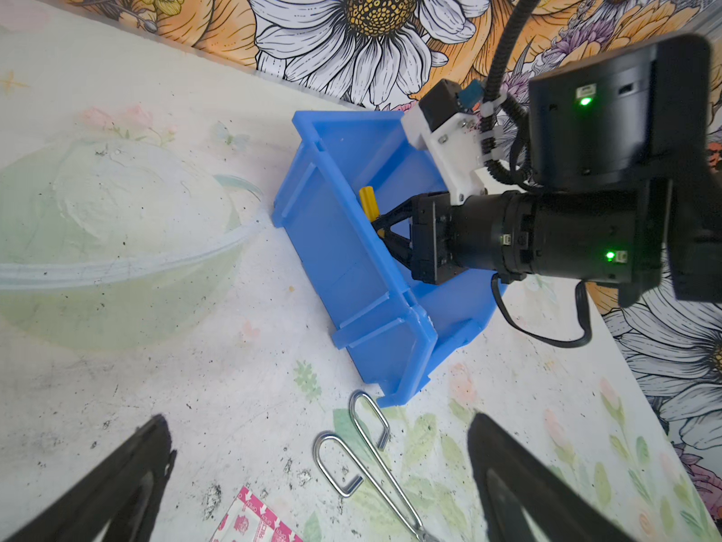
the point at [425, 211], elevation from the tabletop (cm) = 13.4
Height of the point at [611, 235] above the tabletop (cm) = 20.9
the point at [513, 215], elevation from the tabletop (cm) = 17.4
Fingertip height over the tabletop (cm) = 16.7
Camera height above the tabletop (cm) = 26.4
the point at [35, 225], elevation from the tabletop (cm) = 0.0
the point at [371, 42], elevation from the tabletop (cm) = 8.1
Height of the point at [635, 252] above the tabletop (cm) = 21.3
